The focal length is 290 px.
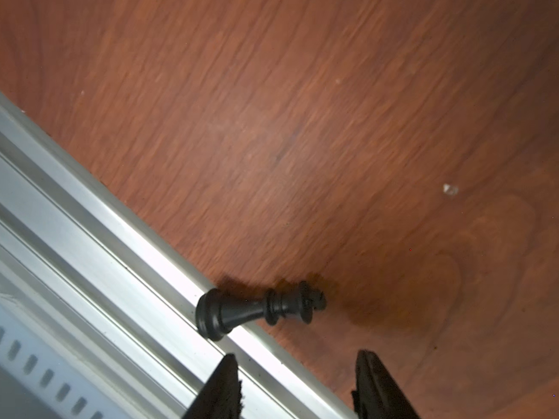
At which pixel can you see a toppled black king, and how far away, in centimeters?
(257,308), 11.1 centimeters

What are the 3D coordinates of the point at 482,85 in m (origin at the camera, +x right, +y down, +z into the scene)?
(0.059, -0.033, 0.077)

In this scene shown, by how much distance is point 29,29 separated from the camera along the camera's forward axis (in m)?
0.11

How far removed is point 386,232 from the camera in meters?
0.10

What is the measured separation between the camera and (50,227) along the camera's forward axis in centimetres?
14.0

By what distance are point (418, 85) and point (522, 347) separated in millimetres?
93

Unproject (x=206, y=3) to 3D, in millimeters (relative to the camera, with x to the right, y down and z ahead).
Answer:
(-22, -60, 92)

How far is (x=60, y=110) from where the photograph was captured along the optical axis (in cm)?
11.8

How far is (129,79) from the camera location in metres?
0.11

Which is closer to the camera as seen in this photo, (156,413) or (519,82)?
(519,82)

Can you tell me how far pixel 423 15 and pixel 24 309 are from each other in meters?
0.21

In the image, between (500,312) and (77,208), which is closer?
(500,312)

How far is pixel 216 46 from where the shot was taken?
0.10 m

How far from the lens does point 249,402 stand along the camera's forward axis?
0.439 ft

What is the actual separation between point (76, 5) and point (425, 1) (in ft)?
0.37

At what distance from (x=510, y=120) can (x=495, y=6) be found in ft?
0.09

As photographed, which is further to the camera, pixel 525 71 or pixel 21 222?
pixel 21 222

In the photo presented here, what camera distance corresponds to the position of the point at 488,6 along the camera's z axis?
72 millimetres
